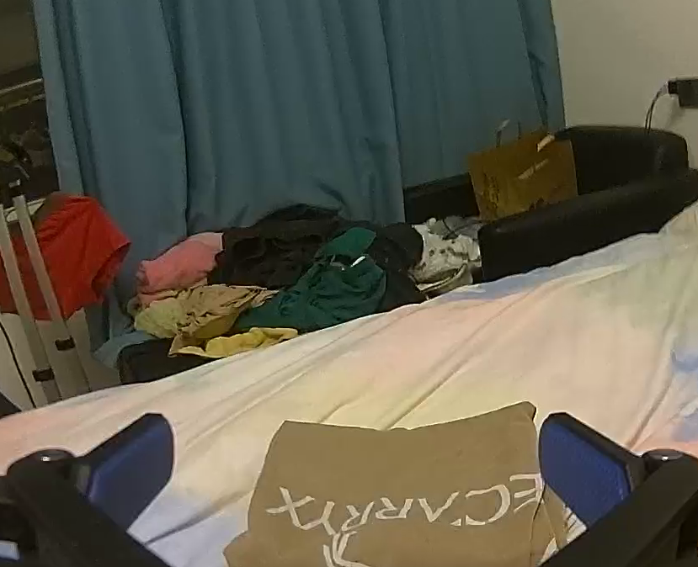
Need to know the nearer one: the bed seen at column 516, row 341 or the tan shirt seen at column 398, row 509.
The tan shirt

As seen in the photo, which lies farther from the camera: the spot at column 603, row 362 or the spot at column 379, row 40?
The spot at column 379, row 40

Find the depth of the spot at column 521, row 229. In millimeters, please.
1295 mm

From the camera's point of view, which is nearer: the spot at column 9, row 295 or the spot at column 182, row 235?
The spot at column 9, row 295

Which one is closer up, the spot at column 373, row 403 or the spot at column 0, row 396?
The spot at column 373, row 403

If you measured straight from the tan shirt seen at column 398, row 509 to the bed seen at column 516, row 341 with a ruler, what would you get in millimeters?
339 mm

